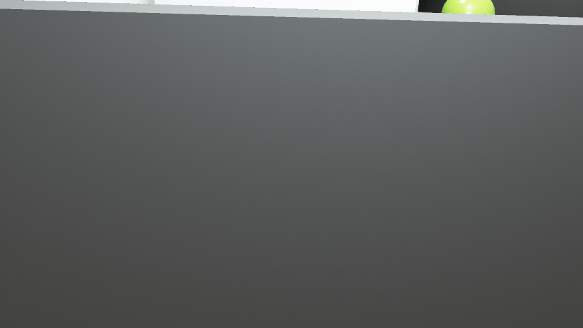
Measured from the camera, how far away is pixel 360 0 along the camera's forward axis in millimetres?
549

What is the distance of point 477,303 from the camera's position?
0.904ft

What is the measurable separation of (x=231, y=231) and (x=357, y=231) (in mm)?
53

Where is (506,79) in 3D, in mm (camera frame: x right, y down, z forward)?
(85, -33, 232)

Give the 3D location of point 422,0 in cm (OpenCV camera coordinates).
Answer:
(17.8, -22.3, 79.6)

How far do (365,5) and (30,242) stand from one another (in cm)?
40.7

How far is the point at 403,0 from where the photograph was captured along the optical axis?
0.535 m

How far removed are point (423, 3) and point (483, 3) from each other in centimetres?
9.4

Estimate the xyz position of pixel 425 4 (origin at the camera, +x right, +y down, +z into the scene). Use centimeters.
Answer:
(19.1, -22.7, 83.2)

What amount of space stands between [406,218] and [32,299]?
0.516ft

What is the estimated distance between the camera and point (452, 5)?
2.475 feet

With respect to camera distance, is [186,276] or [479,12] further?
[479,12]

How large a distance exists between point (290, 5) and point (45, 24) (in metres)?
0.404

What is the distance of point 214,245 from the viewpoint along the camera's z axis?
9.41 inches

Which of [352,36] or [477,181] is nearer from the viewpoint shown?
[352,36]

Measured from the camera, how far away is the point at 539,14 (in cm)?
78.6

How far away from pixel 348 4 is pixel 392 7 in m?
0.042

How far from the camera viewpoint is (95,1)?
71.3 centimetres

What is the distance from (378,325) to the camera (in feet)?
0.887

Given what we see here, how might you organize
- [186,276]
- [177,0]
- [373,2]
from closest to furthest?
1. [186,276]
2. [373,2]
3. [177,0]

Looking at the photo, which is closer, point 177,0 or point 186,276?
point 186,276

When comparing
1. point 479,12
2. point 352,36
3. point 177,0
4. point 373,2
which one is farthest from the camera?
point 479,12

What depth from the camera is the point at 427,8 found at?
2.737 ft
